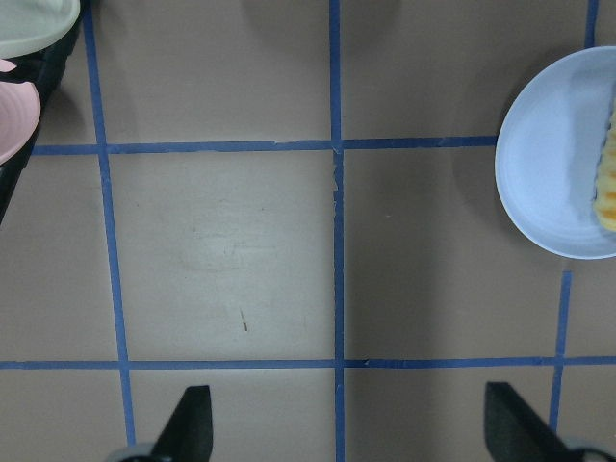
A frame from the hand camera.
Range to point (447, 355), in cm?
It's about 49.3 cm away.

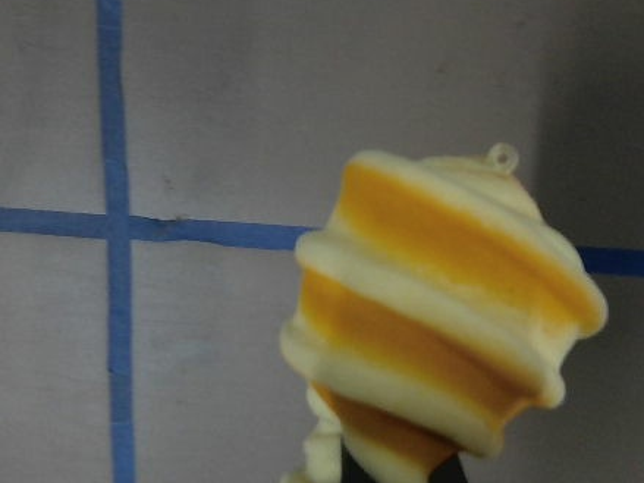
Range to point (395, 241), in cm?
It's about 12.7 cm away.

